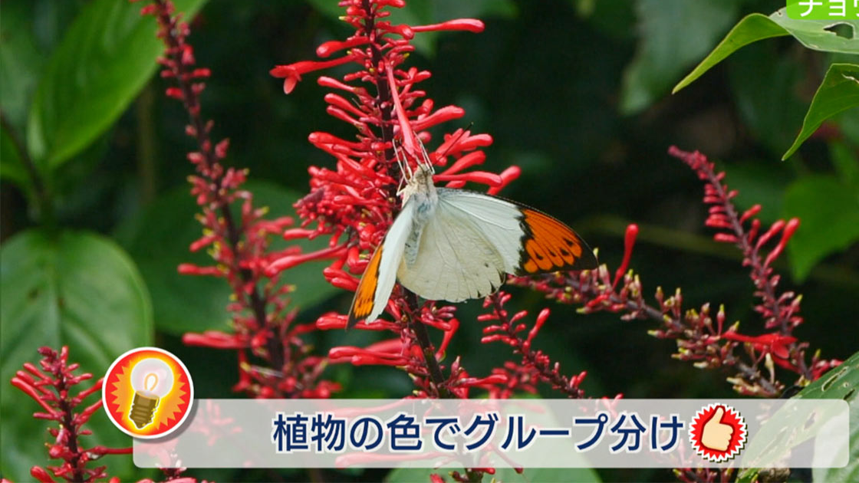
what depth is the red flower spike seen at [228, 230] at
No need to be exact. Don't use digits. Fifty-four centimetres
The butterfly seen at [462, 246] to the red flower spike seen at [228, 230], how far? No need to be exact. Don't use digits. Eleven centimetres
